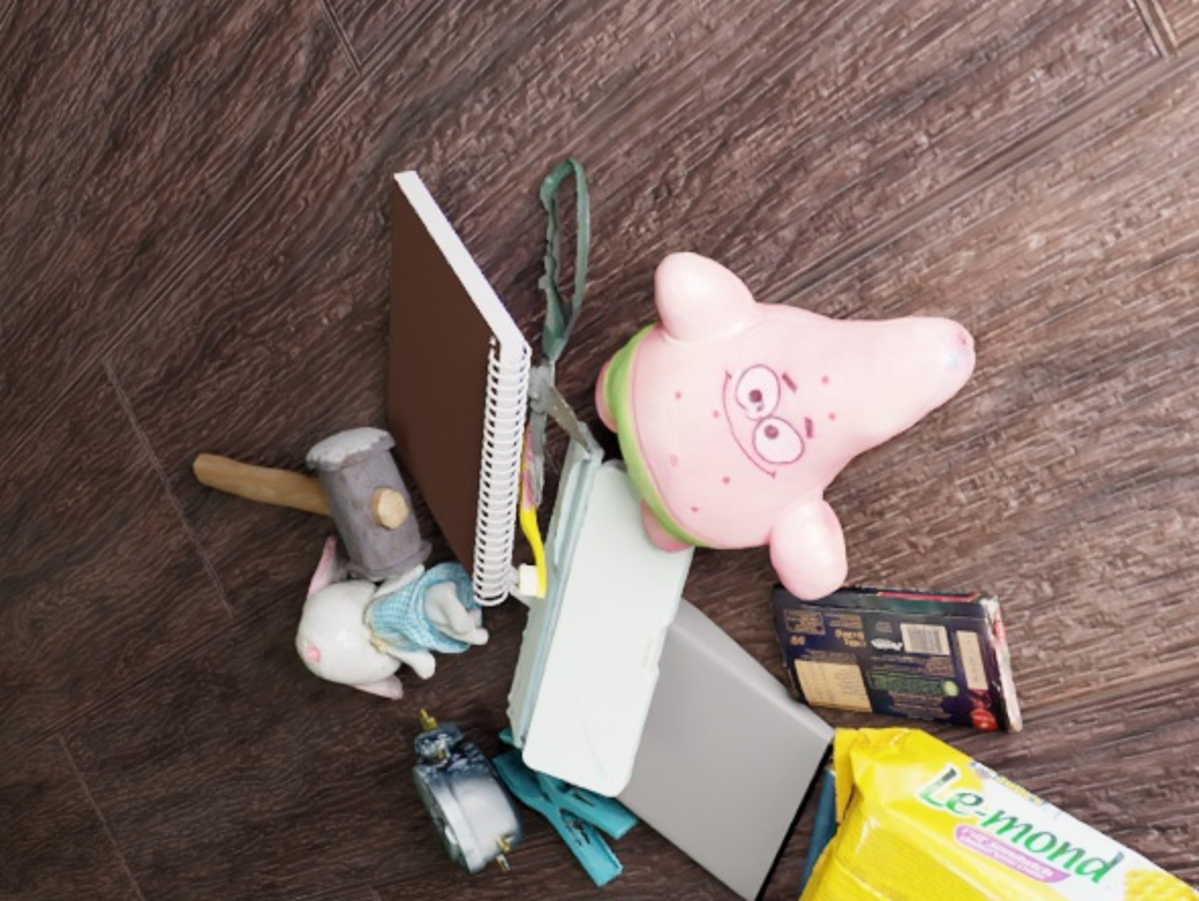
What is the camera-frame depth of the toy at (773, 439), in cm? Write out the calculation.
Edges: (654, 273), (968, 383)
Real size across the view ≈ 16.9 cm
Size in the image = sqrt((968 - 654)^2 + (383 - 273)^2) = 333 px
Focal length ≈ 1860 px
Depth = focal length * real size / size in the image = 1860 * 16.9 / 333 = 94.4 cm
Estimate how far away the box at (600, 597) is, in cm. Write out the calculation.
Edges: (616, 462), (536, 771)
Real size across the view ≈ 19.0 cm
Size in the image = sqrt((616 - 536)^2 + (771 - 462)^2) = 319 px
Depth = focal length * real size / size in the image = 1860 * 19.0 / 319 = 110.8 cm
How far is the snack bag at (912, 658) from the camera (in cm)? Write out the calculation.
Edges: (781, 651), (1010, 665)
Real size across the view ≈ 12.3 cm
Size in the image = sqrt((1010 - 781)^2 + (665 - 651)^2) = 229 px
Depth = focal length * real size / size in the image = 1860 * 12.3 / 229 = 99.9 cm
